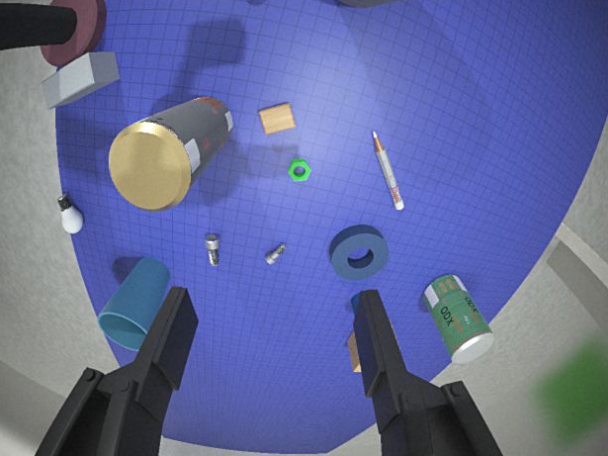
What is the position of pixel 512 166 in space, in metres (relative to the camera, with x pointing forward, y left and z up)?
(0.280, -0.274, 0.080)

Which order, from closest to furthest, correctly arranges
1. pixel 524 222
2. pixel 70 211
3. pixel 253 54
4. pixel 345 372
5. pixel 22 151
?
pixel 253 54, pixel 70 211, pixel 524 222, pixel 345 372, pixel 22 151

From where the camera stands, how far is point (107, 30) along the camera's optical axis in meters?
0.17

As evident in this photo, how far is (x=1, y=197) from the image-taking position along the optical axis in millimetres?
894

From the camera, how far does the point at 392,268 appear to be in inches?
13.93

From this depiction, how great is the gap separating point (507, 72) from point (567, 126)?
15.8cm

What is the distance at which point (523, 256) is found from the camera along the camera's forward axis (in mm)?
371

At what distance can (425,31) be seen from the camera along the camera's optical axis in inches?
7.81

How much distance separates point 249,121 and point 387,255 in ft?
0.70

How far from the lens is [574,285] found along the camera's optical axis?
1.14m

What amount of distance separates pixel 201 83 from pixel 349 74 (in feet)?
0.45

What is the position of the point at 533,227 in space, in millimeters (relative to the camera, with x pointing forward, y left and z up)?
(337, -375, 1)

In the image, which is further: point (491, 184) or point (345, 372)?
point (345, 372)

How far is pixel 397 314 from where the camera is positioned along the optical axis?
0.41 metres

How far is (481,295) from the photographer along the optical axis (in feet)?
1.35

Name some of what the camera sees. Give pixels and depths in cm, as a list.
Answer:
- cup (135, 304): 24.8 cm
- nut (300, 175): 27.0 cm
- block (277, 119): 22.9 cm
- pencil (389, 173): 27.0 cm
- bolt (275, 253): 31.6 cm
- can (168, 152): 12.2 cm

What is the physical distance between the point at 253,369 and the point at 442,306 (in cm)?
36.3

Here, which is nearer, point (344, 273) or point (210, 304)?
point (344, 273)
